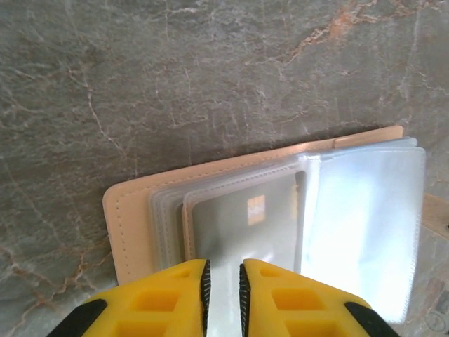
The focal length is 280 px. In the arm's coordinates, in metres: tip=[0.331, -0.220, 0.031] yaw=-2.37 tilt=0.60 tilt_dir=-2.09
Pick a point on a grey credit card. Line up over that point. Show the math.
Grey credit card: at (238, 225)
Spot straight below the gripper: (214, 261)
Gap right in the picture ≈ 0.010 m
Gap up in the picture ≈ 0.012 m
Picture right, in the arm's axes = (cos(yaw), sin(yaw)) = (cos(-2.37), sin(-2.37)) = (-0.717, -0.697)
Picture up, in the arm's axes = (-sin(yaw), cos(yaw)) = (0.697, -0.717)
Move = gap right * picture right + gap up * picture up = 0.010 * (-0.717, -0.697) + 0.012 * (0.697, -0.717) = (0.001, -0.016) m
Goal = tip + move = (0.331, -0.220) + (0.001, -0.016) = (0.332, -0.236) m
Length of the move = sqrt(0.001^2 + (-0.016)^2) = 0.016 m
Already lined up (within 0.02 m)? 0.016 < 0.02, so yes
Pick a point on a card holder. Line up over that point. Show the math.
Card holder: at (134, 218)
Spot straight below the gripper: (214, 261)
Gap right in the picture ≈ -0.024 m
Gap up in the picture ≈ 0.020 m
Picture right, in the arm's axes = (cos(yaw), sin(yaw)) = (cos(-2.37), sin(-2.37)) = (-0.717, -0.697)
Picture up, in the arm's axes = (-sin(yaw), cos(yaw)) = (0.697, -0.717)
Move = gap right * picture right + gap up * picture up = -0.024 * (-0.717, -0.697) + 0.020 * (0.697, -0.717) = (0.031, 0.002) m
Goal = tip + move = (0.331, -0.220) + (0.031, 0.002) = (0.362, -0.218) m
Length of the move = sqrt(0.031^2 + 0.002^2) = 0.031 m
Already lined up (within 0.02 m)? 0.031 >= 0.02, so no
